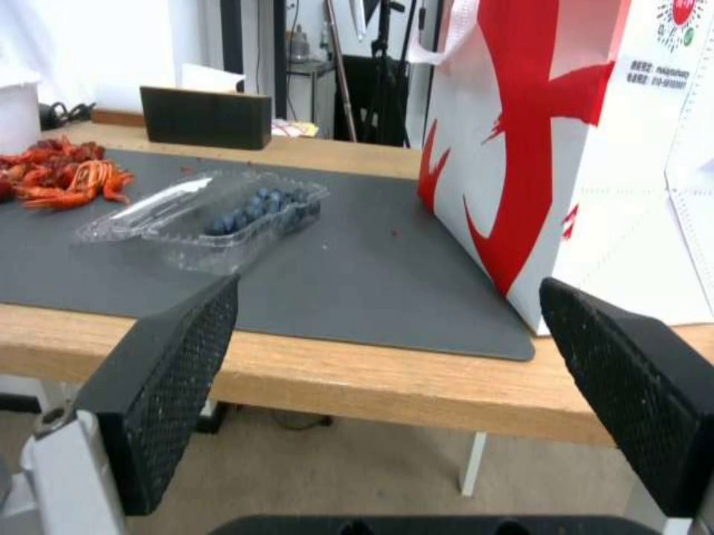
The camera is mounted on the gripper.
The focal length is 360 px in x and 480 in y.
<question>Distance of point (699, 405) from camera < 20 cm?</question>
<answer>Yes.</answer>
